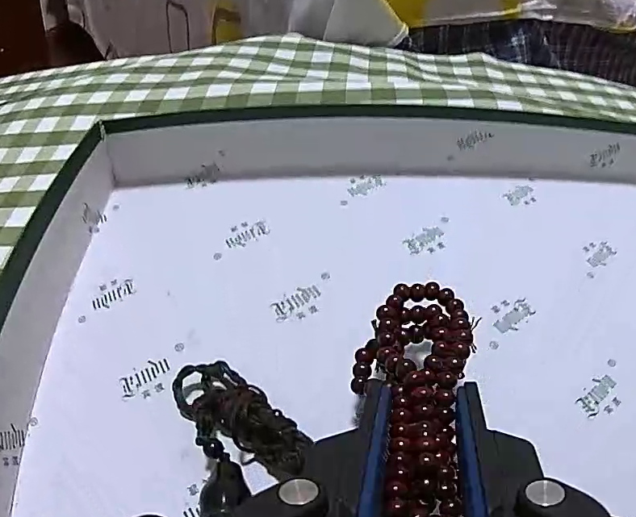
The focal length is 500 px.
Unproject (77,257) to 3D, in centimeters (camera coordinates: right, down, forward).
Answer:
(-10.2, -0.1, 19.2)

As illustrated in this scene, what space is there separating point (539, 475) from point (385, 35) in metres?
0.407

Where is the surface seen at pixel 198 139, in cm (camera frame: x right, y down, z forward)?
(-5.6, -5.4, 21.9)

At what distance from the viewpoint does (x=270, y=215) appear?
21.0 cm

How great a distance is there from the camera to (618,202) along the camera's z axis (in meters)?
0.216

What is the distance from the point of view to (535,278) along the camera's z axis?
180mm

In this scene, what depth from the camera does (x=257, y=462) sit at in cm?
13.3

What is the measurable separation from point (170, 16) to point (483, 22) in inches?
19.59

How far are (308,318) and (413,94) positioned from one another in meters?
0.163

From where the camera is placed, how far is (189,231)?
0.206m

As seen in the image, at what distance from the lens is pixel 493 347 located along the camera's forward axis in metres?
0.159

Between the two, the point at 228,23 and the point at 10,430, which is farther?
the point at 228,23

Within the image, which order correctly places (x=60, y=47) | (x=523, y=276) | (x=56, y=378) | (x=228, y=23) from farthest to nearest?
(x=60, y=47)
(x=228, y=23)
(x=523, y=276)
(x=56, y=378)

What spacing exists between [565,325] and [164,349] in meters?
0.143

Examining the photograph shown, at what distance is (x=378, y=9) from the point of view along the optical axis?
393 millimetres

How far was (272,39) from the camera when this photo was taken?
384 mm

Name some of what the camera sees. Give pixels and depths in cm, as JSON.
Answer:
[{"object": "white-lined box", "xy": [409, 143], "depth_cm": 22.1}]
